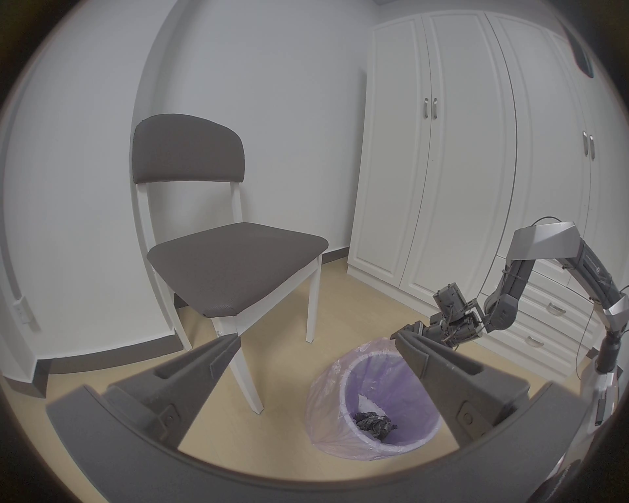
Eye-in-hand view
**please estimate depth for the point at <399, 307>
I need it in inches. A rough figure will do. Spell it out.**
thirty-five inches

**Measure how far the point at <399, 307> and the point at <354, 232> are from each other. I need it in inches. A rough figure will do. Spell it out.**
twenty-one inches

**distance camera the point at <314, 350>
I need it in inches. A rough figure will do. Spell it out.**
twenty-four inches

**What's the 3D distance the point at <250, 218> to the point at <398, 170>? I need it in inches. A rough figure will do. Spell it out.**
thirty-two inches

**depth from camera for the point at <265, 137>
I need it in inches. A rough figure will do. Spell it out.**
twenty-nine inches

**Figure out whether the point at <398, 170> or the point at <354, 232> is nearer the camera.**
the point at <398, 170>

